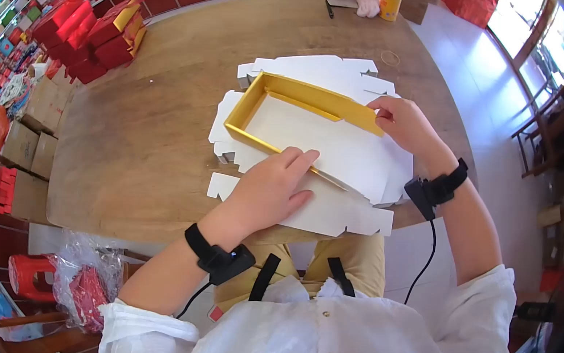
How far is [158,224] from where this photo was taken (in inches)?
15.61

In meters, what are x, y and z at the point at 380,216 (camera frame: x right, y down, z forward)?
(0.162, 0.066, 0.338)

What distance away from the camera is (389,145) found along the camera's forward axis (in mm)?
362

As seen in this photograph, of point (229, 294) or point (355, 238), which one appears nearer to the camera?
point (229, 294)

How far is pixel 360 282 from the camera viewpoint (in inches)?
18.34

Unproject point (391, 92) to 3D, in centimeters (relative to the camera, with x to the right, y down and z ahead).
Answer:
(24.0, -17.6, 41.5)

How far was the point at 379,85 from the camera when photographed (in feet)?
1.379

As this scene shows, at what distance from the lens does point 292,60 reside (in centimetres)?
45.2

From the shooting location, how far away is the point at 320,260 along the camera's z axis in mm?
568

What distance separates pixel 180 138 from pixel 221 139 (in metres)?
0.122

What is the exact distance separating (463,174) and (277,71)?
1.318 feet

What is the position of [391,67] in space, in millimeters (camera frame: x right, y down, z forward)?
(294, -279, 483)

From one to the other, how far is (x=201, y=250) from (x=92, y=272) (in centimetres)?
72.7

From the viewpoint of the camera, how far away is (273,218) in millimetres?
278

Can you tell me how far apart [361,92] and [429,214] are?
267 mm

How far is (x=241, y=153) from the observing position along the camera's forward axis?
1.271ft

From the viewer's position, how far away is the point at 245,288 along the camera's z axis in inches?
17.60

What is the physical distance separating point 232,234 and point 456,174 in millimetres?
306

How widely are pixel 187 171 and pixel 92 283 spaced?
0.649 meters
